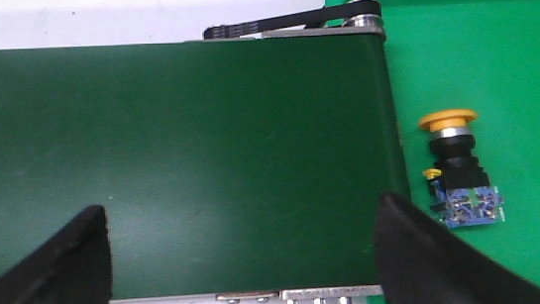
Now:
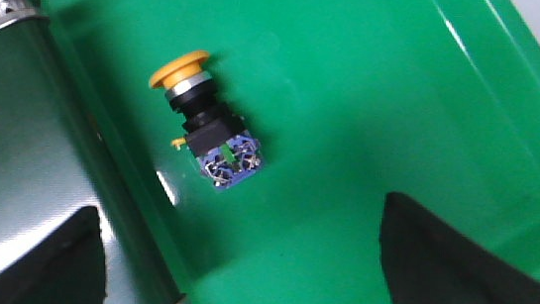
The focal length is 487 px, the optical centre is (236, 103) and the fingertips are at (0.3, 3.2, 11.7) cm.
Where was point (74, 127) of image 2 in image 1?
[386, 127]
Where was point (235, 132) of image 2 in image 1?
[483, 183]
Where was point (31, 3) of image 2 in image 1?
[380, 24]
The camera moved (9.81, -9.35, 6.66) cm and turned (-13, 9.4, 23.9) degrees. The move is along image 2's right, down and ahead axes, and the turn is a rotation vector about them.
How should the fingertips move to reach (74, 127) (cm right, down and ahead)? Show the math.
Same point in image 1: (386, 127)
Lens distortion: small
With the camera's turn undone = (386, 127) rotated by (13, -9.4, -23.9) degrees = (281, -27)
Parallax in x = 281 - 74 = 207 px
Pixels from centre = 281 - 236 = 45 px
Depth = (focal length * move right - pixels from centre * move ahead) / parallax = (487 * 9.81 - 45 * 6.66) / 207 = (4777.47 - 299.7) / 207 = 4477.77 / 207 = 21.6 cm
Right of the camera = (x - centre x) * depth / focal length = (74 - 236) * 21.6 / 487 = -7.2 cm
Down from the camera = (y - centre y) * depth / focal length = (127 - 103) * 21.6 / 487 = 1.1 cm
Offset = (right, down, depth) - fingertips = (-7.2, 1.1, 21.6) - (0.3, 3.2, 11.7) = (-7.5, -2.1, 9.9) cm
Between the fingers? no
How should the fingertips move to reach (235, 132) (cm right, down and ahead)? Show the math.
Same point in image 1: (483, 183)
Lens distortion: small
With the camera's turn undone = (483, 183) rotated by (13, -9.4, -23.9) degrees = (381, -12)
Parallax in x = 381 - 235 = 146 px
Pixels from centre = 381 - 236 = 145 px
Depth = (focal length * move right - pixels from centre * move ahead) / parallax = (487 * 9.81 - 145 * 6.66) / 146 = (4777.47 - 965.7) / 146 = 3811.77 / 146 = 26.1 cm
Right of the camera = (x - centre x) * depth / focal length = (235 - 236) * 26.1 / 487 = -0.1 cm
Down from the camera = (y - centre y) * depth / focal length = (132 - 103) * 26.1 / 487 = 1.6 cm
Offset = (right, down, depth) - fingertips = (-0.1, 1.6, 26.1) - (0.3, 3.2, 11.7) = (-0.4, -1.6, 14.4) cm
Between the fingers? no
